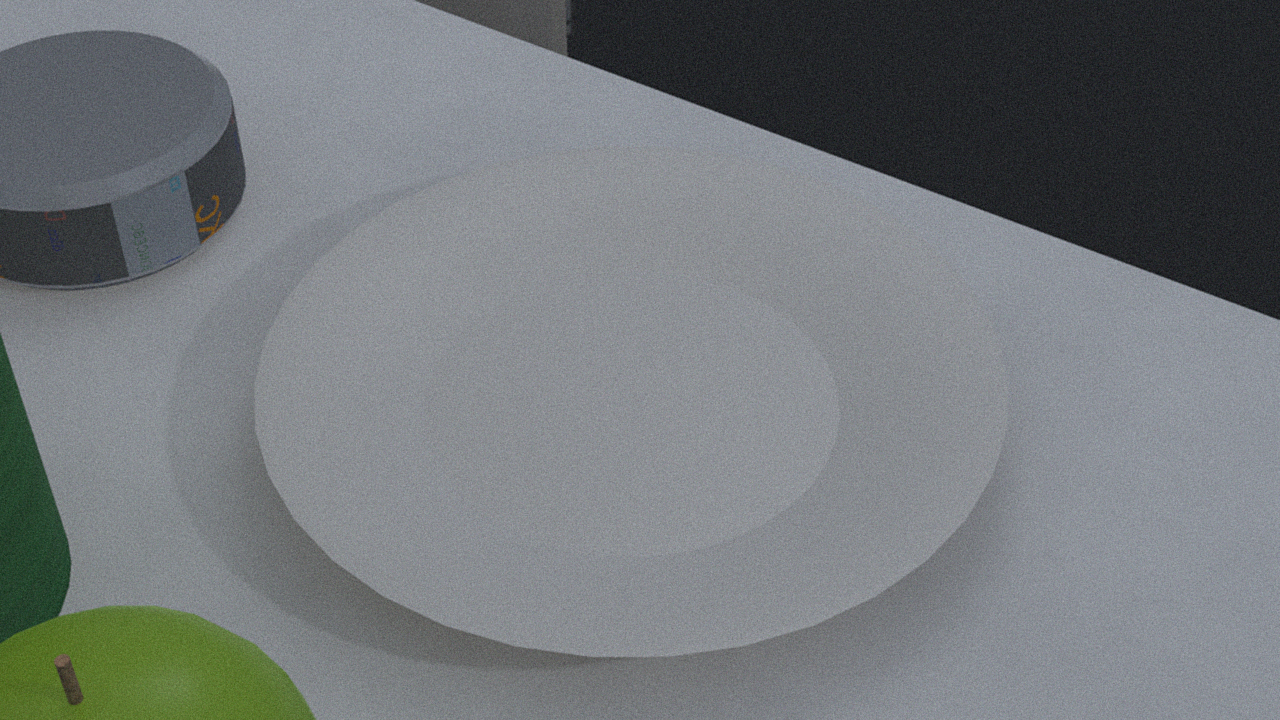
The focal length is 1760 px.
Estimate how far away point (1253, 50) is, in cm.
182.4
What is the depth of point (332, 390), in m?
0.432
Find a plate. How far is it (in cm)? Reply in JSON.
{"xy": [631, 401], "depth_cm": 44.1}
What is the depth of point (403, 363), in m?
0.447
